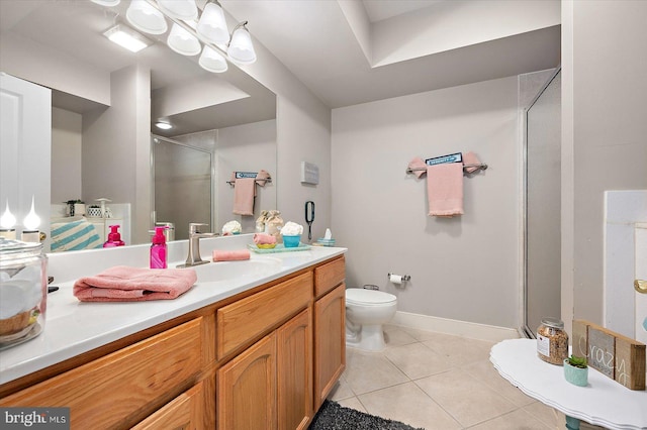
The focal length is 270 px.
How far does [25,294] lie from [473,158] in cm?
263

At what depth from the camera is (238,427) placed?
0.83 meters

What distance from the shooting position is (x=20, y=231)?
2.71 ft

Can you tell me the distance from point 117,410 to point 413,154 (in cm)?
255

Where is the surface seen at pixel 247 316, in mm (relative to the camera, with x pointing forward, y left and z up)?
(876, 246, -327)

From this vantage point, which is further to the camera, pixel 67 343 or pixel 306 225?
pixel 306 225

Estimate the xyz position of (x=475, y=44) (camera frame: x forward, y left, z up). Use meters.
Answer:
(1.80, -1.01, 1.13)

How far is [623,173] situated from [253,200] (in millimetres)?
1823

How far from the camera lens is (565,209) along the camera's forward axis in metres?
1.21

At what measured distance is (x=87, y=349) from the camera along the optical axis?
1.56 feet

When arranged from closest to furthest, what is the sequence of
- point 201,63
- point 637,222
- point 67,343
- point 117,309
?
point 67,343, point 117,309, point 637,222, point 201,63

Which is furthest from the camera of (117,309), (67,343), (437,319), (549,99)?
(437,319)

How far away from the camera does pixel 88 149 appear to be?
3.20 ft

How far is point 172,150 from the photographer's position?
1340mm

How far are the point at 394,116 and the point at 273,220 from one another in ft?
5.41

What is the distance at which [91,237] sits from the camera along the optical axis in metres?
1.01

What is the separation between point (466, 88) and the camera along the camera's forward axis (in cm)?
237

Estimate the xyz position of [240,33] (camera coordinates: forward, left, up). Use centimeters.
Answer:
(149, 46, 99)

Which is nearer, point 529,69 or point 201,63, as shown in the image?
point 201,63

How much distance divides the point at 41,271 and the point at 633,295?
1.82 metres

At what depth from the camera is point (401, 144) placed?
2.60 m

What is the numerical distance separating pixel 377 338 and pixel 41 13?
2456mm
